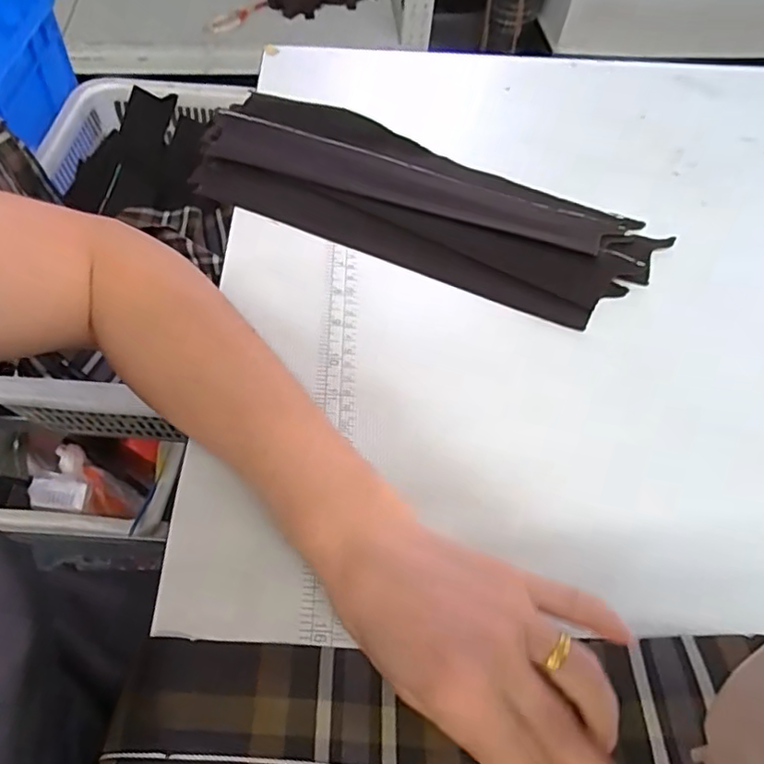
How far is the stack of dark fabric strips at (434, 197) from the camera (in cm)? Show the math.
Edges: (210, 127), (647, 283)
Physical span ≈ 33.0 cm
Apparent span = √((647 - 210)² + (283 - 127)²) = 464 px
Focal length ≈ 580 px
Depth = focal length · physical span / apparent span = 580 · 33.0 / 464 = 41.2 cm
